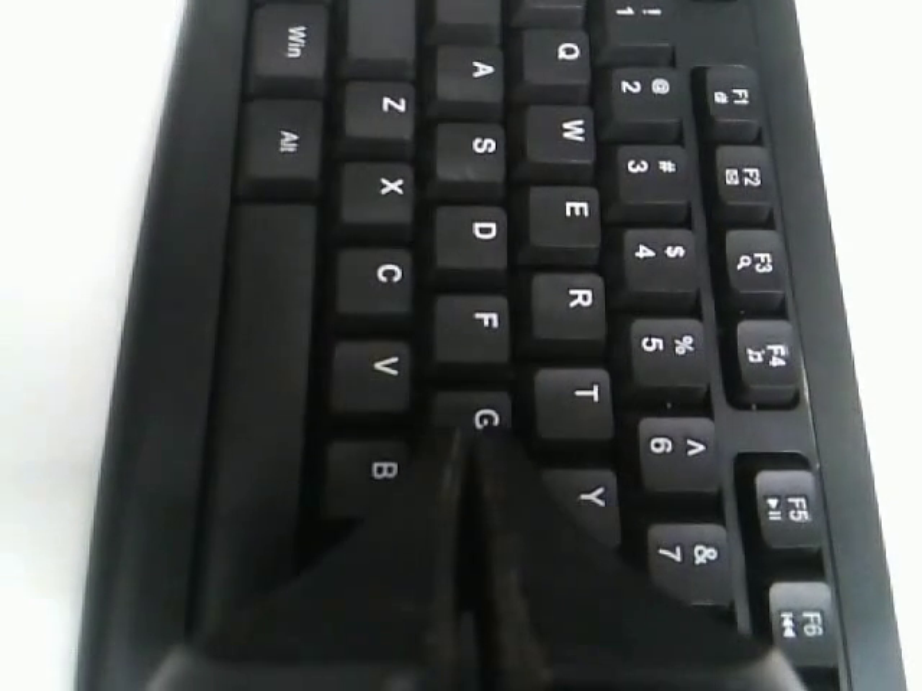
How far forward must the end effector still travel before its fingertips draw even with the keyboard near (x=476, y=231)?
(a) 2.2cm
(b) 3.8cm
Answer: b
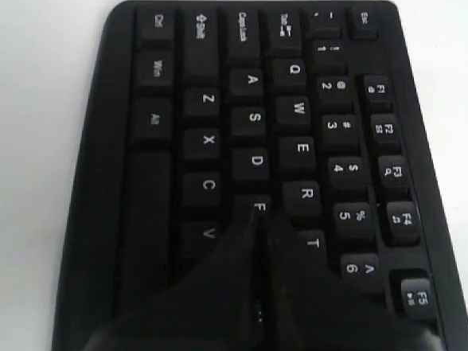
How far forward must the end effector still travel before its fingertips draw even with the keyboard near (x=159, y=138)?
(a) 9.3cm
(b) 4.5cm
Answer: b
